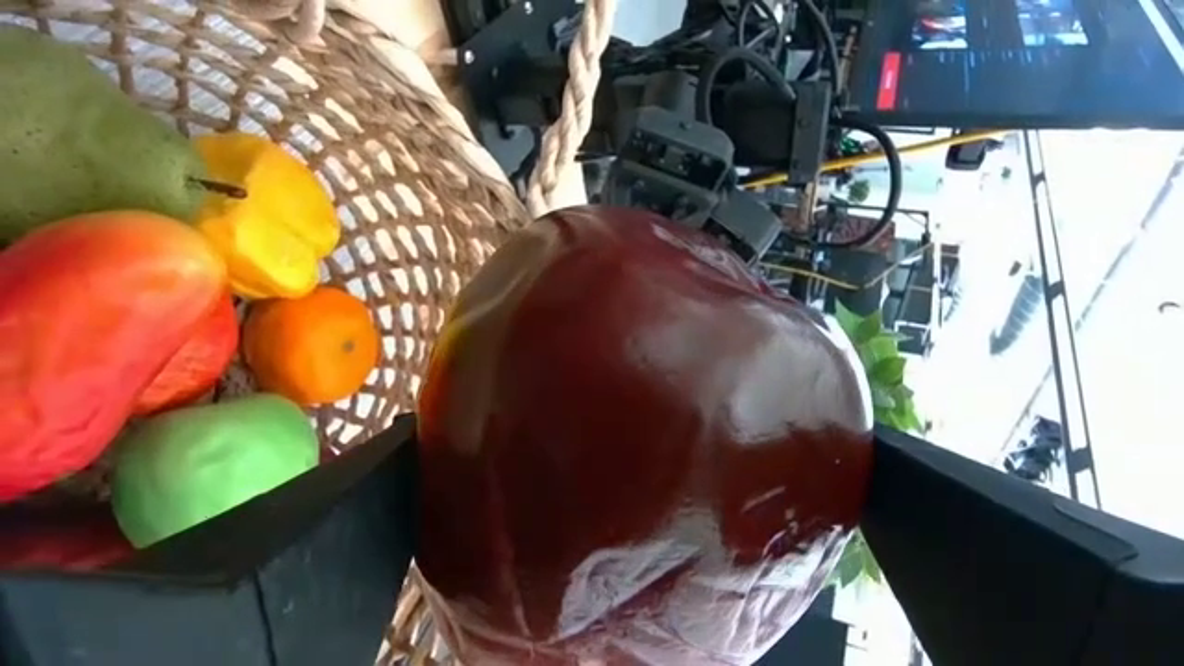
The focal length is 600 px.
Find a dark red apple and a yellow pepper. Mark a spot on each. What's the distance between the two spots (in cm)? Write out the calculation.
Dark red apple: at (637, 444), depth ≈ 7.7 cm
Yellow pepper: at (269, 211), depth ≈ 28.2 cm
Difference across the image ≈ 17.4 cm
Depth difference = 28.2 - 7.7 = 20.5 cm
Total distance = √(difference across the image² + depth difference²) = √(17.4² + 20.5²) = 26.9 cm
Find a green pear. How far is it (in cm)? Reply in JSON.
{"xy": [76, 128], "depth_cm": 19.6}
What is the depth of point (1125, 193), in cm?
381.8
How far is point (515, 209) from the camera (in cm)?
21.6
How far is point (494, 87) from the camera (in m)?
0.507
